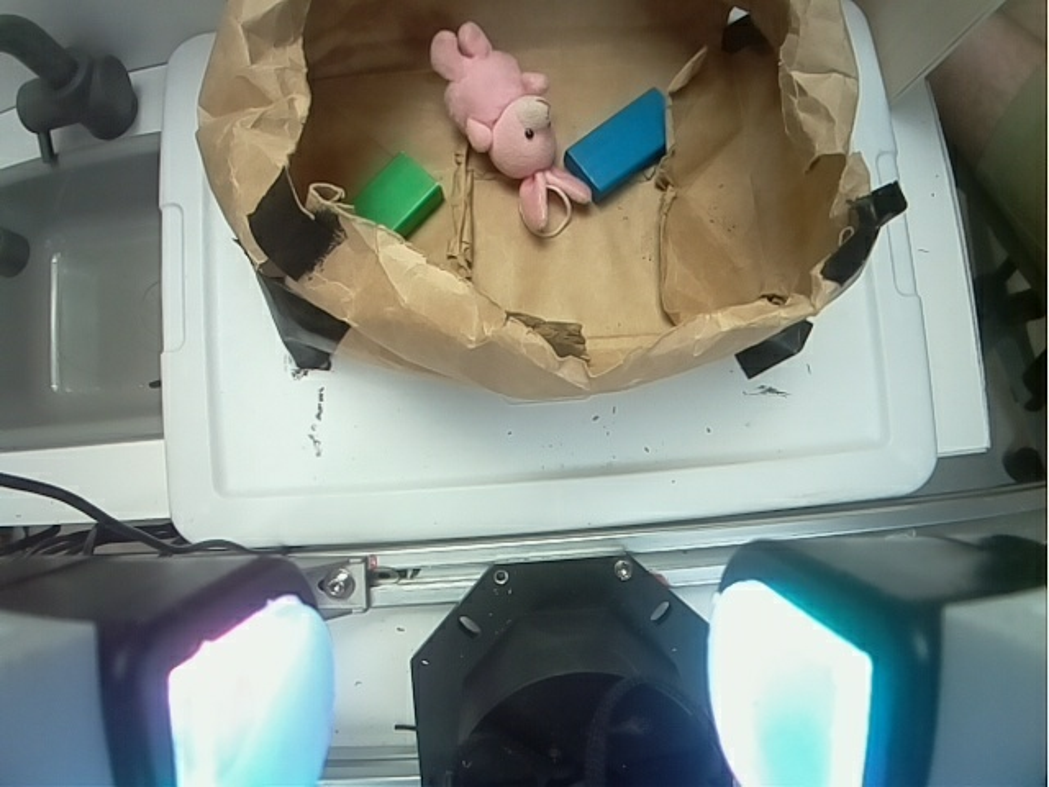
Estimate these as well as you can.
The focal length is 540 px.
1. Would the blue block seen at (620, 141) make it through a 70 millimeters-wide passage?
yes
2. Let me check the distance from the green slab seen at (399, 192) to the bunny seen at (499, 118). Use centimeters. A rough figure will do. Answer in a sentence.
As the crow flies, the green slab seen at (399, 192) to the bunny seen at (499, 118) is 6 centimeters.
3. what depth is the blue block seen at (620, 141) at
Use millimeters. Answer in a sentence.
Looking through the camera, the blue block seen at (620, 141) is about 273 millimeters away.
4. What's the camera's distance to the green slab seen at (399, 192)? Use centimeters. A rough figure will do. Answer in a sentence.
The distance from the camera to the green slab seen at (399, 192) is 27 centimeters.
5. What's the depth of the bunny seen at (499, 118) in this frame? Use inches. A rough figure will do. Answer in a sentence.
The range from the camera to the bunny seen at (499, 118) is 10 inches.
